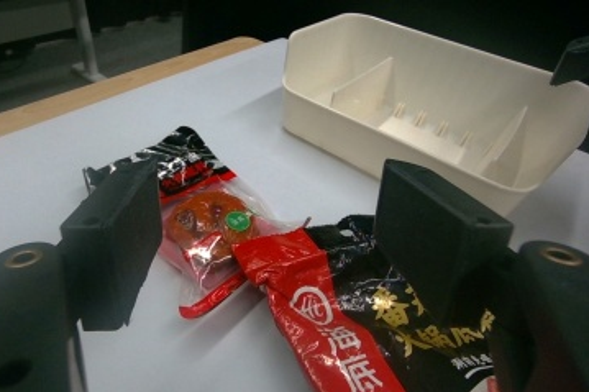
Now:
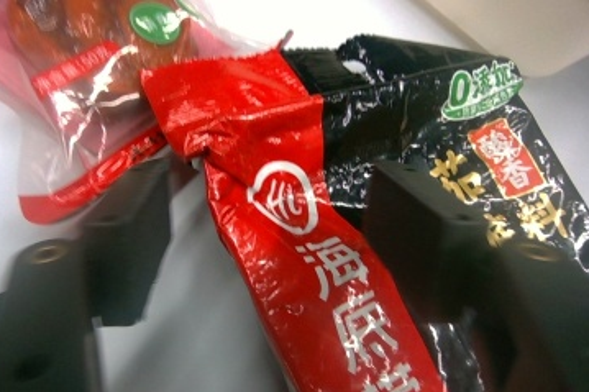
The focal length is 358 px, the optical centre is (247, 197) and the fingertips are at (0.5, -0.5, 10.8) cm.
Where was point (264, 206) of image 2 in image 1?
[300, 310]
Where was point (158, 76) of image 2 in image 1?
[240, 246]
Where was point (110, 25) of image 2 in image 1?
[216, 224]
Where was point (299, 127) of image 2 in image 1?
[315, 267]
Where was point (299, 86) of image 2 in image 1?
[314, 246]
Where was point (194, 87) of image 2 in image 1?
[258, 250]
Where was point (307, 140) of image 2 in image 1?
[321, 273]
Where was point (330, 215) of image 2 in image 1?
[338, 315]
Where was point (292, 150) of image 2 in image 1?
[313, 279]
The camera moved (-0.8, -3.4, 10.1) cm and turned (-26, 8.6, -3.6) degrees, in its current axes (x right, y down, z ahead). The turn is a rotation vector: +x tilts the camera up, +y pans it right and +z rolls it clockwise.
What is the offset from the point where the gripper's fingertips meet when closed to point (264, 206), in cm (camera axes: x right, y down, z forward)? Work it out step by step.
Match in image 1: (300, 310)
Lens distortion: small
With the camera's turn undone = (300, 310) rotated by (26, -8.6, 3.6) degrees = (242, 144)
Disparity in y = 144 - 206 = -62 px
Pixels from centre = 144 - 197 = -53 px
Depth = (focal length * move down - pixels from centre * move ahead) / disparity = (358 * (-3.4) - (-53) * 10.1) / (-62) = (-1217.2 - (-535.3)) / (-62) = -681.9 / (-62) = 11.0 cm
Right of the camera = (x - centre x) * depth / focal length = (264 - 247) * 11.0 / 358 = 0.5 cm
Down from the camera = (y - centre y) * depth / focal length = (206 - 197) * 11.0 / 358 = 0.3 cm
Offset = (right, down, depth) - fingertips = (0.5, 0.3, 11.0) - (0.5, -0.5, 10.8) = (0.0, 0.8, 0.2) cm
Between the fingers? yes
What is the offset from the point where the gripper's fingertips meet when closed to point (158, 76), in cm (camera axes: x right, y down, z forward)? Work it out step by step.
Match in image 1: (240, 246)
Lens distortion: small, but the point shifts too little to triangulate reliably
Depth by eye ≈ 11.4 cm
Right of the camera = (x - centre x) * depth / focal length = (158 - 247) * 11.4 / 358 = -2.8 cm
Down from the camera = (y - centre y) * depth / focal length = (76 - 197) * 11.4 / 358 = -3.9 cm
Offset = (right, down, depth) - fingertips = (-2.8, -3.9, 11.4) - (0.5, -0.5, 10.8) = (-3.3, -3.4, 0.6) cm
Between the fingers? no
